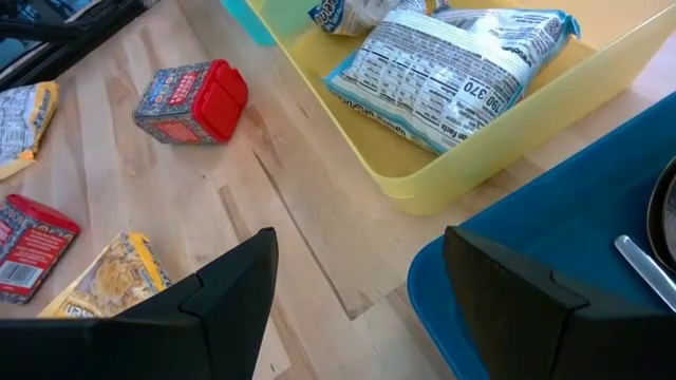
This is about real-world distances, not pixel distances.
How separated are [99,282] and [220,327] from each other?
0.227m

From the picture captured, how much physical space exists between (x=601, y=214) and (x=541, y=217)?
4.3cm

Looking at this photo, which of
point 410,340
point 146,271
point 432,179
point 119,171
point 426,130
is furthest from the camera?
point 119,171

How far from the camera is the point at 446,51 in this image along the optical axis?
20.0cm

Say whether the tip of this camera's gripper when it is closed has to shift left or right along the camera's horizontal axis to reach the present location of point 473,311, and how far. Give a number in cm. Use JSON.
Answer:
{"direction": "right", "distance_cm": 2.9}

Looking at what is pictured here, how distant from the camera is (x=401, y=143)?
0.805ft

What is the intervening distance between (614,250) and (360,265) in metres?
0.134

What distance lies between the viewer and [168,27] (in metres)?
0.469

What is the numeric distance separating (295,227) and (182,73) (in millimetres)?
189

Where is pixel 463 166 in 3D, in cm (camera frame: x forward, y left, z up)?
(17.3, -6.4, 1.1)

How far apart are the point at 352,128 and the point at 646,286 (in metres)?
0.195

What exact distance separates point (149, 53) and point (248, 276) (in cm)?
48.6

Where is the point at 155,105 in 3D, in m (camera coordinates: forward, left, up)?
(0.305, 0.161, 0.074)

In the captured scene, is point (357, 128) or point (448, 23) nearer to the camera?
point (448, 23)

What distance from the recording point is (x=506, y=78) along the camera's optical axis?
18.7 centimetres

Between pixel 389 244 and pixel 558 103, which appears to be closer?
pixel 558 103

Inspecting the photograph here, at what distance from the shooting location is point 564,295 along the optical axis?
6.6 centimetres

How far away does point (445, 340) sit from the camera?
0.127m

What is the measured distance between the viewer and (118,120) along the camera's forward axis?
403 mm

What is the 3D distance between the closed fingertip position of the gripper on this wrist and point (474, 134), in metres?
0.080

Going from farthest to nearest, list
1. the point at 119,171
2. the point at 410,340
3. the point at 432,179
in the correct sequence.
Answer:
1. the point at 119,171
2. the point at 410,340
3. the point at 432,179

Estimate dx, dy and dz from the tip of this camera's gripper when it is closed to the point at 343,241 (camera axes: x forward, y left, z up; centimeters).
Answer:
(12.0, 0.5, -1.7)

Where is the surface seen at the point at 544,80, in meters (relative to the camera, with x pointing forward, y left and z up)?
(0.226, -0.139, 0.071)

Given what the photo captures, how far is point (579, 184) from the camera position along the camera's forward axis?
0.154m

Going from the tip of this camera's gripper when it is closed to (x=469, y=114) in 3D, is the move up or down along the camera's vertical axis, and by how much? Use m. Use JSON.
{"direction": "up", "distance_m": 0.059}

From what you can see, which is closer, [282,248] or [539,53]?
[539,53]

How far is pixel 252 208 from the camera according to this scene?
0.269 metres
